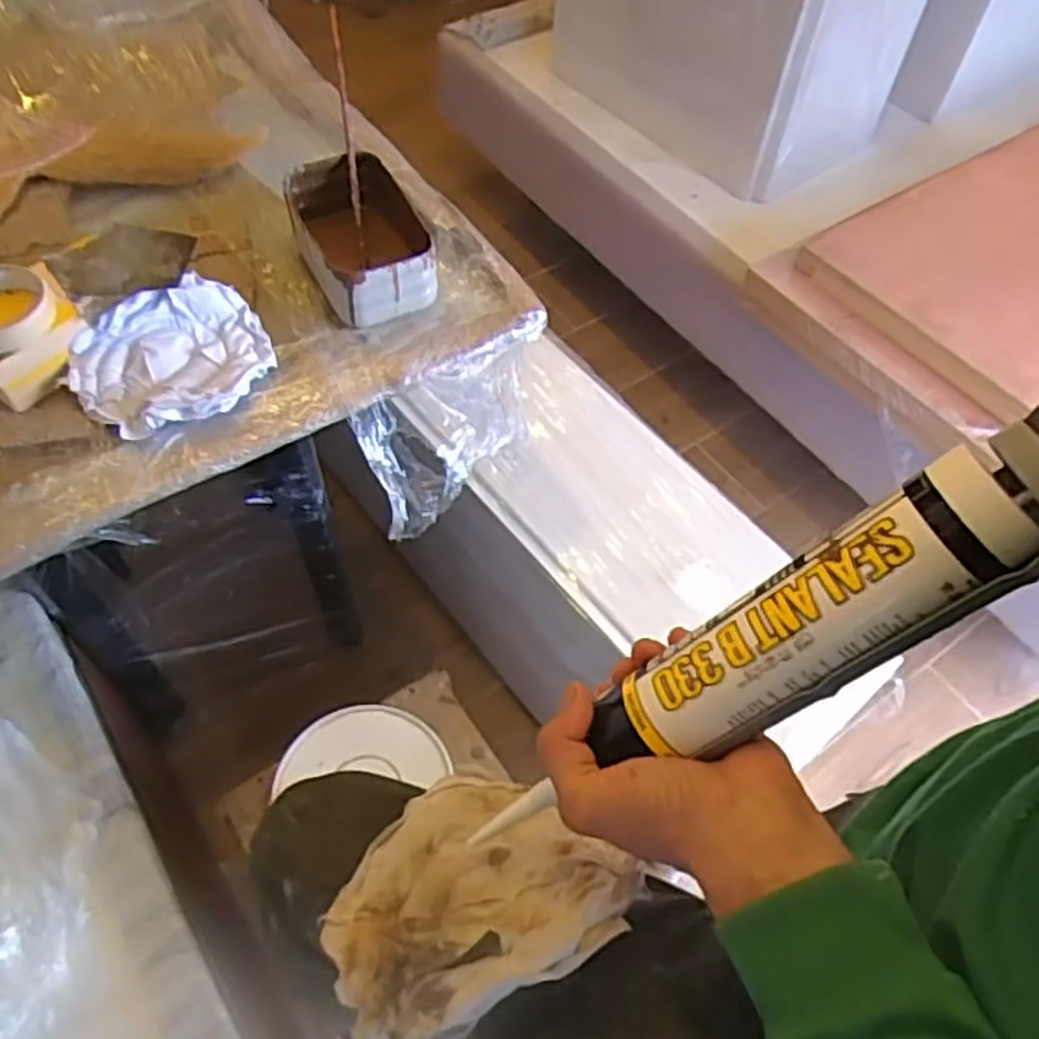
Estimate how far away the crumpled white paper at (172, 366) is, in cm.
76.7
